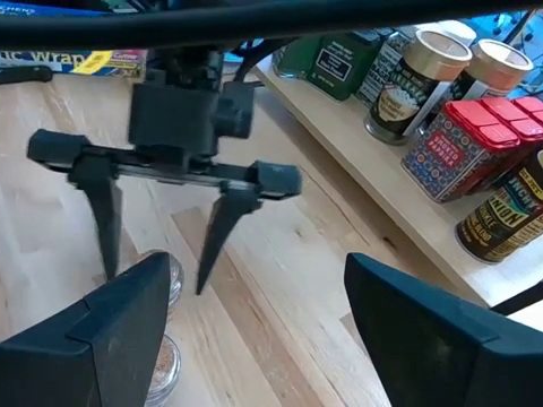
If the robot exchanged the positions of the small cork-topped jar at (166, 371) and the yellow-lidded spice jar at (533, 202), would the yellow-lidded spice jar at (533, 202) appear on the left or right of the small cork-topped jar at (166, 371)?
left
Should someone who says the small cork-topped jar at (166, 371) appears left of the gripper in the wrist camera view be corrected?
no
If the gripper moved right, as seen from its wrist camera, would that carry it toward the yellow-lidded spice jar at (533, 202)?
yes
